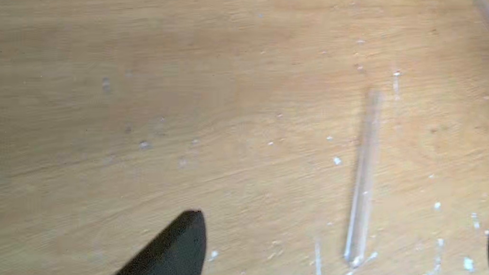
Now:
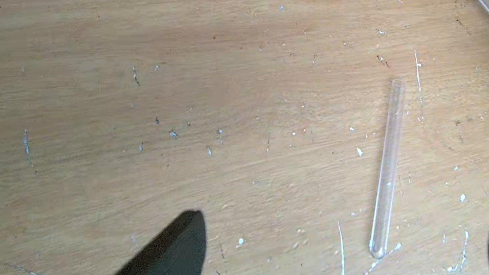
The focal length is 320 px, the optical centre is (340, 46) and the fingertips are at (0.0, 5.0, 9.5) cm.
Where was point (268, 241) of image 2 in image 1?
[242, 253]
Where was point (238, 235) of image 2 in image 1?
[211, 248]
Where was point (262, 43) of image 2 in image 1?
[240, 51]
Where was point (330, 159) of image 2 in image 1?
[307, 169]
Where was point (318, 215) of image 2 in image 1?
[294, 225]
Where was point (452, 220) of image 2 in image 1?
[427, 228]
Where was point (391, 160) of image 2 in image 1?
[368, 168]
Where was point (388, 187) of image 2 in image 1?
[365, 196]
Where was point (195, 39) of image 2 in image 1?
[169, 46]
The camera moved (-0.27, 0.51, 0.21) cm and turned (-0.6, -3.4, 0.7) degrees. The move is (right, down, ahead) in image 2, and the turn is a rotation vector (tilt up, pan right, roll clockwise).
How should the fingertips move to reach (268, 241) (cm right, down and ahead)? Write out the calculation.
Match in image 1: (242, 253)
Lens distortion: small
Corrected for the turn = (242, 253) rotated by (0.6, 3.4, -0.7) degrees = (265, 246)
Shift in y = 246 − 241 = 5 px, too small to triangulate
Depth by eye ≈ 25.4 cm
Right of the camera ≈ -5.8 cm
Down from the camera ≈ 14.6 cm
Offset = (right, down, depth) − fingertips = (-5.8, 14.6, 25.4) − (0.0, 5.0, 9.5) = (-5.8, 9.6, 15.9) cm
Between the fingers? no
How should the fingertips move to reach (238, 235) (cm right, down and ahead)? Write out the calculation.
Match in image 1: (211, 248)
Lens distortion: small
Corrected for the turn = (211, 248) rotated by (0.6, 3.4, -0.7) degrees = (236, 241)
Shift in y = 241 − 235 = 6 px, too small to triangulate
Depth by eye ≈ 25.2 cm
Right of the camera ≈ -8.1 cm
Down from the camera ≈ 14.0 cm
Offset = (right, down, depth) − fingertips = (-8.1, 14.0, 25.2) − (0.0, 5.0, 9.5) = (-8.1, 9.0, 15.7) cm
Between the fingers? no
